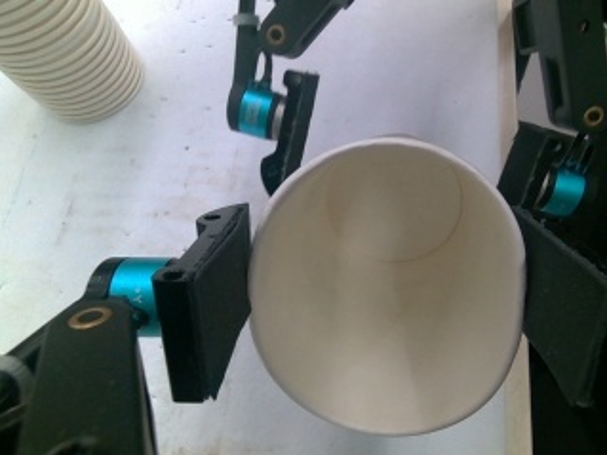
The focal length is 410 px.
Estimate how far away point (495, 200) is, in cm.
9.5
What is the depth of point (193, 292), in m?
0.07
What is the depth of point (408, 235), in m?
0.15
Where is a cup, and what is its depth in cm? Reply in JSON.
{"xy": [387, 290], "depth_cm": 14.3}
